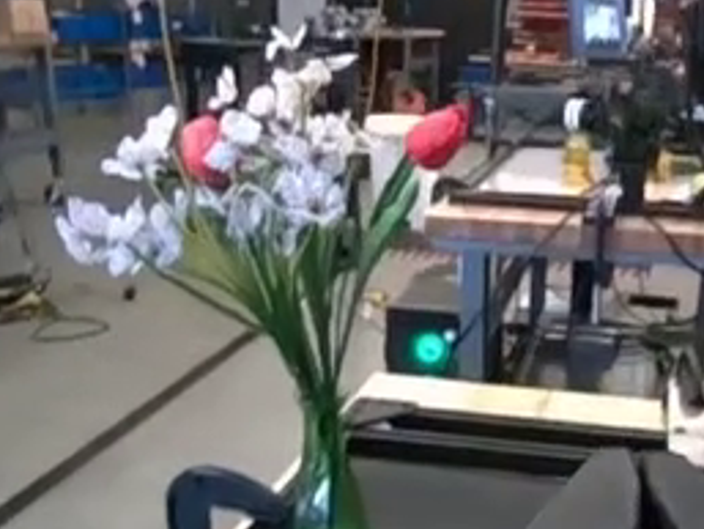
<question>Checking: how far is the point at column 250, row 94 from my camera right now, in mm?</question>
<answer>574 mm</answer>
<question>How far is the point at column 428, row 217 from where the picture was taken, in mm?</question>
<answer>1842 mm</answer>
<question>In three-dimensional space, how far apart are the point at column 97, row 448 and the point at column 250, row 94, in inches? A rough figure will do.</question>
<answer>95 in</answer>
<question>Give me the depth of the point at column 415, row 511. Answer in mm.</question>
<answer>692 mm</answer>
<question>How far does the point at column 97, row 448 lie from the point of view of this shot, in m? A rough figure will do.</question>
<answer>2.81 m</answer>
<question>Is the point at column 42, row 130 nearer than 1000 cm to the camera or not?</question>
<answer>yes</answer>
